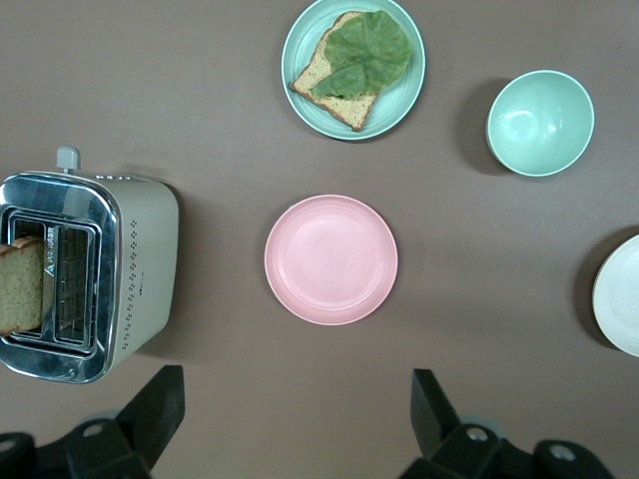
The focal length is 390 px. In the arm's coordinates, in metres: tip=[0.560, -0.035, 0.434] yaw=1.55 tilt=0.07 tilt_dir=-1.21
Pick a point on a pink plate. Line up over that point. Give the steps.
Pink plate: pixel (330, 259)
Spot straight below the gripper: (334, 252)
Gap right in the picture ≈ -0.005 m
Gap up in the picture ≈ -0.012 m
Picture right, in the arm's axes = (cos(yaw), sin(yaw)) = (cos(1.55), sin(1.55)) = (0.021, 1.000)
Picture up, in the arm's axes = (-sin(yaw), cos(yaw)) = (-1.000, 0.021)
Move = gap right · picture right + gap up · picture up = -0.005 · (0.021, 1.000) + (-0.012) · (-1.000, 0.021) = (0.012, -0.005) m
New position = tip + move = (0.560, -0.035) + (0.012, -0.005) = (0.572, -0.040) m
Length of the move = √(0.012² + (-0.005)²) = 0.013 m
Lined up before the move (within 0.02 m)? 0.013 < 0.02, so yes
